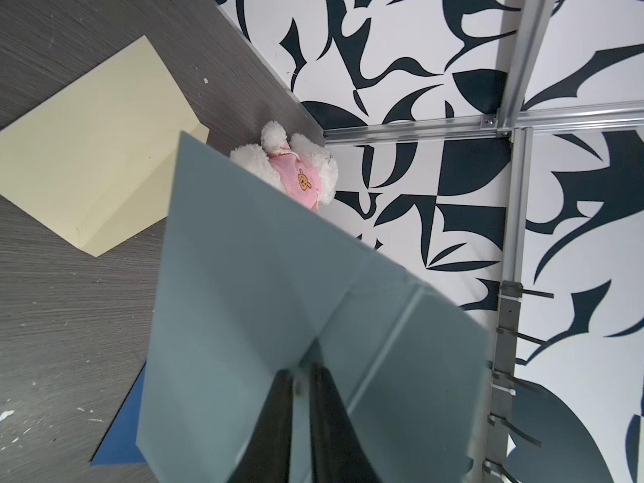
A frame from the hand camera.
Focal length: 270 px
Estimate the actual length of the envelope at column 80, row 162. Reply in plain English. 21.7 cm, roughly.
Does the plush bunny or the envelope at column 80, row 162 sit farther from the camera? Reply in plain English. The plush bunny, it's more distant.
